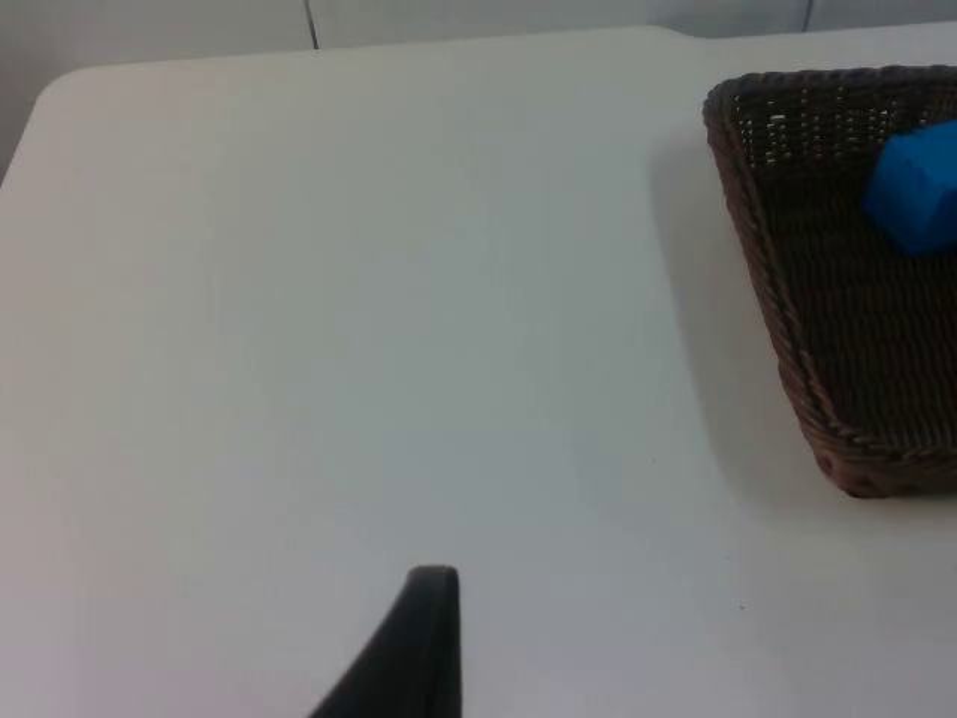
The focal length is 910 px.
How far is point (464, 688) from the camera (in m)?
0.402
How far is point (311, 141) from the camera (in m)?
0.657
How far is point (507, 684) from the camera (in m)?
0.403
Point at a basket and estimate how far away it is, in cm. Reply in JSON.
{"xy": [778, 314], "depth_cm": 44.9}
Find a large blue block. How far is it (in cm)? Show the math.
Location: (915, 186)
Endpoints: (909, 132), (909, 252)
Size in pixels = 252 - 132 = 120 px
Physical size ≈ 6.8 cm
Depth = focal length × physical size / size in pixels = 910 × 6.8 / 120 = 51.6 cm
